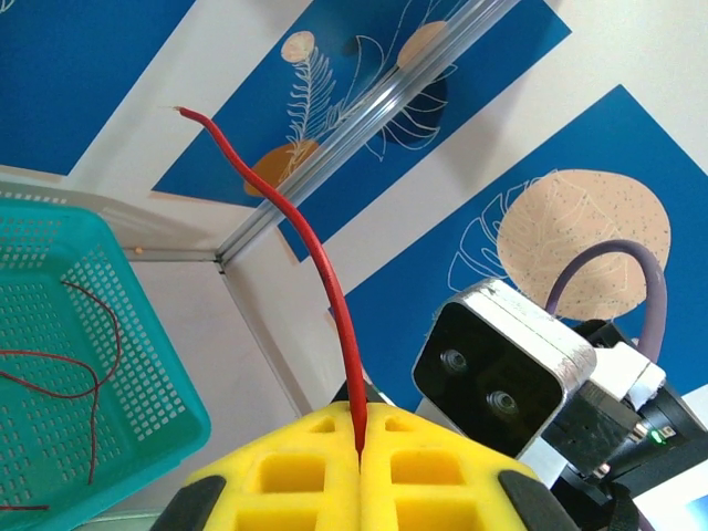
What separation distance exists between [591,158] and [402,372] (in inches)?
18.59

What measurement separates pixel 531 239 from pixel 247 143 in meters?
0.484

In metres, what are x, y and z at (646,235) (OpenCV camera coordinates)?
(0.428, -0.044, 0.632)

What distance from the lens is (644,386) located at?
0.568 feet

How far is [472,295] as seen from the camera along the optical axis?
0.131 metres

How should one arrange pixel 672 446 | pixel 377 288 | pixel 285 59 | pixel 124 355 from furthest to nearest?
pixel 377 288 > pixel 285 59 > pixel 124 355 > pixel 672 446

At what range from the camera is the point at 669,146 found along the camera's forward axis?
24.27 inches

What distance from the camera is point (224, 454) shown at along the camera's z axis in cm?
63.5

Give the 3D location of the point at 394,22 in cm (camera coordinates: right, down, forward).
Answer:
(6.0, -36.3, 64.8)

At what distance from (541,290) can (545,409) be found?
24.67 inches

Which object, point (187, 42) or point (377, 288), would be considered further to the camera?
point (377, 288)

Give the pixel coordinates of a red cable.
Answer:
[319, 266]

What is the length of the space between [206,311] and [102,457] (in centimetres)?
32.0

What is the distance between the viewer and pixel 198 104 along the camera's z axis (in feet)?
1.885

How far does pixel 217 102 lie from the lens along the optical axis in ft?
1.939

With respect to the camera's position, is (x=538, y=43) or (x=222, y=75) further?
(x=538, y=43)

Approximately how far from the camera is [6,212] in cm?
48.8

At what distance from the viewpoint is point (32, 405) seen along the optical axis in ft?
1.575
